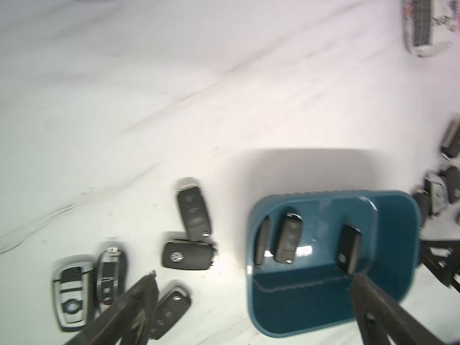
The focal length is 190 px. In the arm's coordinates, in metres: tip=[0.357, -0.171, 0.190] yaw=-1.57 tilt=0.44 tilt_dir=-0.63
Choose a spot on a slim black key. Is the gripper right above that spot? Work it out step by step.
Slim black key: at (192, 206)
Where the gripper would land: (213, 197)
Error right in the image ≈ -0.027 m
Error up in the image ≈ -0.005 m
Image right, in the arm's axes = (cos(yaw), sin(yaw)) = (cos(-1.57), sin(-1.57)) = (0.001, -1.000)
Image up, in the arm's axes = (-sin(yaw), cos(yaw)) = (1.000, 0.001)
Move = error right × image right + error up × image up = -0.027 × (0.001, -1.000) + (-0.005) × (1.000, 0.001) = (-0.005, 0.027) m
Target = tip + move = (0.357, -0.171) + (-0.005, 0.027) = (0.352, -0.144) m
Length of the move = √((-0.005)² + 0.027²) = 0.027 m
Lined up (within 0.02 m)? 0.027 ≥ 0.02, so no
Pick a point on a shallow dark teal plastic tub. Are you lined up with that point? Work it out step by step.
Shallow dark teal plastic tub: at (297, 295)
Where the gripper would land: (213, 197)
Error right in the image ≈ 0.116 m
Error up in the image ≈ -0.136 m
Image right, in the arm's axes = (cos(yaw), sin(yaw)) = (cos(-1.57), sin(-1.57)) = (0.001, -1.000)
Image up, in the arm's axes = (-sin(yaw), cos(yaw)) = (1.000, 0.001)
Move = error right × image right + error up × image up = 0.116 × (0.001, -1.000) + (-0.136) × (1.000, 0.001) = (-0.136, -0.116) m
Target = tip + move = (0.357, -0.171) + (-0.136, -0.116) = (0.221, -0.287) m
Length of the move = √((-0.136)² + (-0.116)²) = 0.179 m
Lined up (within 0.02 m)? 0.179 ≥ 0.02, so no
